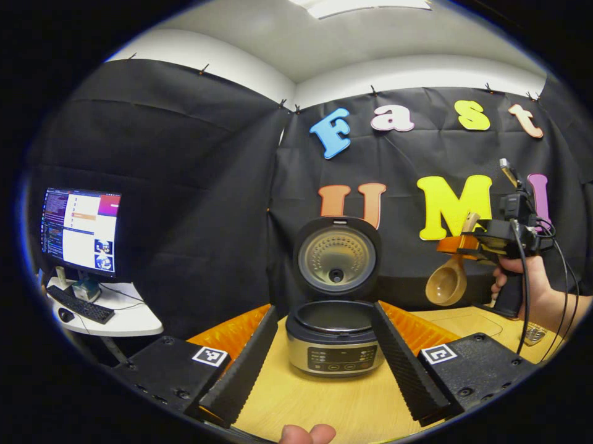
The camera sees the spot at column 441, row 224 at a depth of 599 millimetres.
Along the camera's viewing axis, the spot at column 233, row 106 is 871 millimetres out.
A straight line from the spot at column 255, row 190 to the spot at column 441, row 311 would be 1085 millimetres long.
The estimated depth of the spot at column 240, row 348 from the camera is 83 millimetres.
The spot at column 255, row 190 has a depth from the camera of 1001 millimetres.
